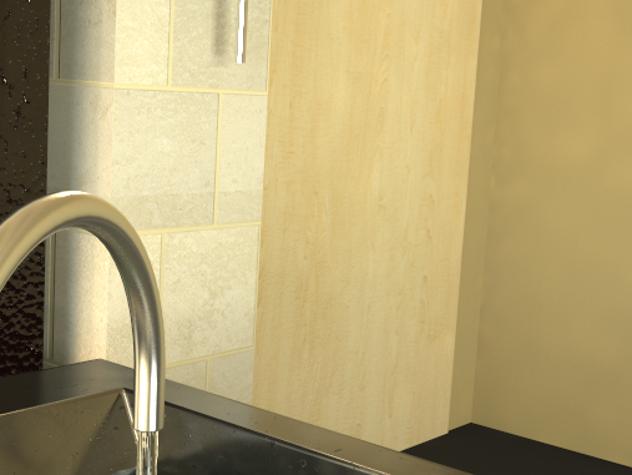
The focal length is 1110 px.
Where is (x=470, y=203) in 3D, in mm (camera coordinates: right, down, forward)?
(567, -123, 4024)

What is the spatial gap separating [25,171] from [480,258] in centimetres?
230

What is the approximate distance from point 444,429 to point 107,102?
223cm

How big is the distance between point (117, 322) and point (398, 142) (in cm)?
150

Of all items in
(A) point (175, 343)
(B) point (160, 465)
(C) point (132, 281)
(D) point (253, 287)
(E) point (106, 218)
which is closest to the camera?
(E) point (106, 218)

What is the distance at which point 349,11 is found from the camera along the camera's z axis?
3332mm

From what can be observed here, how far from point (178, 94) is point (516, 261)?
6.51 feet

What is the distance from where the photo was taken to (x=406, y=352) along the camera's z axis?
3821 millimetres

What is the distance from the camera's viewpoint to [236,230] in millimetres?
2616

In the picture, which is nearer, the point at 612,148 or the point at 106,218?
the point at 106,218

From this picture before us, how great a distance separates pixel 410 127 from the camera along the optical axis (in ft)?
12.0

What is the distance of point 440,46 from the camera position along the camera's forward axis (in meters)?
3.72

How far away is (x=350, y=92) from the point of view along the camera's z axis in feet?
11.1

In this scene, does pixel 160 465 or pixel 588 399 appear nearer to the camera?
pixel 160 465

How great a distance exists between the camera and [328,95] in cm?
331

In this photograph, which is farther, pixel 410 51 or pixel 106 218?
pixel 410 51

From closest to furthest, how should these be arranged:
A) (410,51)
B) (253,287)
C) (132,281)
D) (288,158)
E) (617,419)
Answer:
(132,281) < (253,287) < (288,158) < (410,51) < (617,419)

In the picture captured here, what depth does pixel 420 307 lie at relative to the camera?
3.85 meters

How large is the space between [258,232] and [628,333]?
66.8 inches

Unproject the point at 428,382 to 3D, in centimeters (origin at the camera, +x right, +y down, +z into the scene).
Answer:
(40, 52, 395)

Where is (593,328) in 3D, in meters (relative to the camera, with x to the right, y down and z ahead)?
(0.99, 0.32, 3.88)

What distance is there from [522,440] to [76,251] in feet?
7.27

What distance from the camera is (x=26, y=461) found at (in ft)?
5.47
